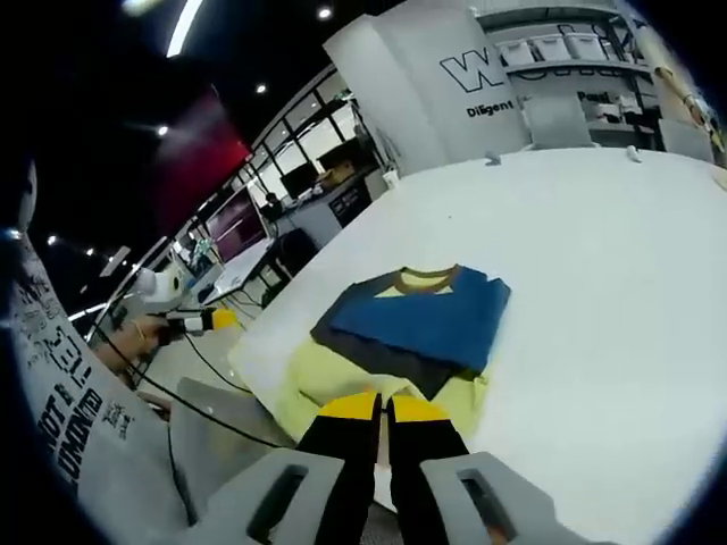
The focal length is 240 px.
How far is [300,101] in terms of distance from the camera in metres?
3.200

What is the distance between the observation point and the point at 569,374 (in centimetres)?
18.7

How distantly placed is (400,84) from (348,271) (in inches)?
97.07

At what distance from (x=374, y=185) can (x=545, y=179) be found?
2315 millimetres

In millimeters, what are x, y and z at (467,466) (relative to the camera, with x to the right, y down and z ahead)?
(25, 50, 49)

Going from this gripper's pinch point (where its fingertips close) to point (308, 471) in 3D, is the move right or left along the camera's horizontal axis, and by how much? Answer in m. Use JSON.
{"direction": "left", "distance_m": 0.031}

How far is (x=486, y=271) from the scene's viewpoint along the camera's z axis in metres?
0.379

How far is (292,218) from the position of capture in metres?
2.653

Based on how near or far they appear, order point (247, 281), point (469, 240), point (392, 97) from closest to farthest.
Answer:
point (469, 240) → point (247, 281) → point (392, 97)

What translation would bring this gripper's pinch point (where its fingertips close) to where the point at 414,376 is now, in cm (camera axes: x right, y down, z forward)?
(3.5, 6.4, 16.4)

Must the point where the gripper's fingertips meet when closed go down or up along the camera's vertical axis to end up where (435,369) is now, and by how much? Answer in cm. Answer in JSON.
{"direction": "down", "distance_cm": 5.3}

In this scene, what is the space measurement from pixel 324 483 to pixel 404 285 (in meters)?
0.417

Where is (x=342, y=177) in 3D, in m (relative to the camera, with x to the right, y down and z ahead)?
(-0.377, -1.135, 2.367)

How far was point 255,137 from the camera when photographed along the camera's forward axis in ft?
13.431

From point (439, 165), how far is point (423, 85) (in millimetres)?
1002

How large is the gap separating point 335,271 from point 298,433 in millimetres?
444

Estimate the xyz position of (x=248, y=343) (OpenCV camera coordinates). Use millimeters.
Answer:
(-364, 167, 589)

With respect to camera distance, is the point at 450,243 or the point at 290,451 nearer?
the point at 290,451

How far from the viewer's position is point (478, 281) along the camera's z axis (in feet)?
1.161

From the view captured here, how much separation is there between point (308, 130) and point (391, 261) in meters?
4.306

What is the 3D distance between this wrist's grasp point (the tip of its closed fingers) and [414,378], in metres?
0.179

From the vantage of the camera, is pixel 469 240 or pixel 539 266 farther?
pixel 469 240

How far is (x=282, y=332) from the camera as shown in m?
0.546

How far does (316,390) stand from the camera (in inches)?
13.51

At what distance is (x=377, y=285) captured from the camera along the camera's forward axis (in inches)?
19.62

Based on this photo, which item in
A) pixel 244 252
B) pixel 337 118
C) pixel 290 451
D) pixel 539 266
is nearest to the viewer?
pixel 290 451

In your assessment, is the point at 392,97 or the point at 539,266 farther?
the point at 392,97
